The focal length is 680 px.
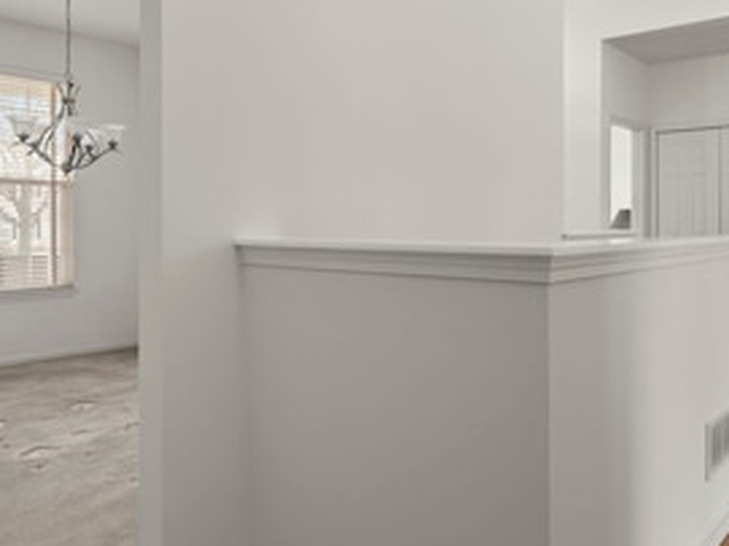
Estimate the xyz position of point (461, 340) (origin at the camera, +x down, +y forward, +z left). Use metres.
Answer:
(0.14, 1.52, -0.23)

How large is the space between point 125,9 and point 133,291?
2568 millimetres

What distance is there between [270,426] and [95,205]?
4.95 meters

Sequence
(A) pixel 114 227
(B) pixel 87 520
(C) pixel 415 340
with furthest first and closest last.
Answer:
1. (A) pixel 114 227
2. (B) pixel 87 520
3. (C) pixel 415 340

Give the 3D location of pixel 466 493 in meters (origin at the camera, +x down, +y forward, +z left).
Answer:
(0.49, 1.54, -0.24)

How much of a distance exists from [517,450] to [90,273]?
5.71 meters

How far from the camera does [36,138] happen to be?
16.7ft

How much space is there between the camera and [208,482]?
207cm

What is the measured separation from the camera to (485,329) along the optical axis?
4.82 feet

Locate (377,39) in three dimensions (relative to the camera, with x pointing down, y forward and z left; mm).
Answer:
(-877, 2499, -68)

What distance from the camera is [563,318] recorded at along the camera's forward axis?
1.38m

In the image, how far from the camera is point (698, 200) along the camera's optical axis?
5.95 meters

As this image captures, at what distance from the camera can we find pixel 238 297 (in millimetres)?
2111

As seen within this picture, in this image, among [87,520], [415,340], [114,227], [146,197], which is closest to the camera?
[415,340]

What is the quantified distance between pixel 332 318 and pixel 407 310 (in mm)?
283

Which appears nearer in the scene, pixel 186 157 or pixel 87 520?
pixel 186 157

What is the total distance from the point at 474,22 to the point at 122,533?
8.04 ft

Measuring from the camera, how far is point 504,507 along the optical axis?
147cm

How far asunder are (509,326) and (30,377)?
484 centimetres

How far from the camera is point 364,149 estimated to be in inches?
97.0

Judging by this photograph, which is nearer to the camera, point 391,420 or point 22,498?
point 391,420

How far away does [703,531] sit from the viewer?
213cm

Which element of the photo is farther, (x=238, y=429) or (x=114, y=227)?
(x=114, y=227)
